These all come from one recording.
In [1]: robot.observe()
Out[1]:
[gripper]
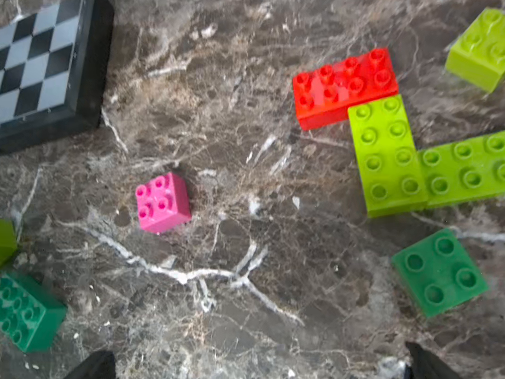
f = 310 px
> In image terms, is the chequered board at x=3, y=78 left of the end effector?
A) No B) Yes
B)
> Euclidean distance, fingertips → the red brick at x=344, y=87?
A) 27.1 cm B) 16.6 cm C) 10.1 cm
B)
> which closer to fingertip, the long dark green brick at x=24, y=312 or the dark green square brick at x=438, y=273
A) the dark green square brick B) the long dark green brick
A)
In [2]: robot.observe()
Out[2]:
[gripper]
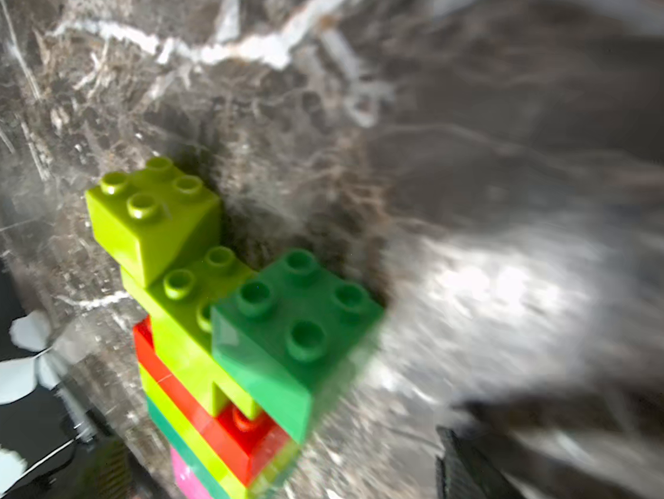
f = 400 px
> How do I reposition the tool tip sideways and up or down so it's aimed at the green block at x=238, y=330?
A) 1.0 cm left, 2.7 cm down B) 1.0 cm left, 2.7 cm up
B)
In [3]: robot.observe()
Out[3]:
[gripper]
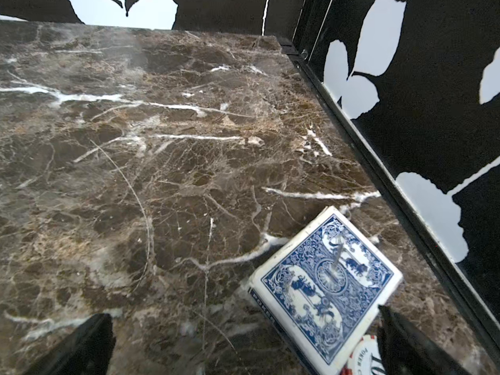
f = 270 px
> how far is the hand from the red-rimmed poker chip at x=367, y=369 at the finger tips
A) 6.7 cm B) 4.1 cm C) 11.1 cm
C)
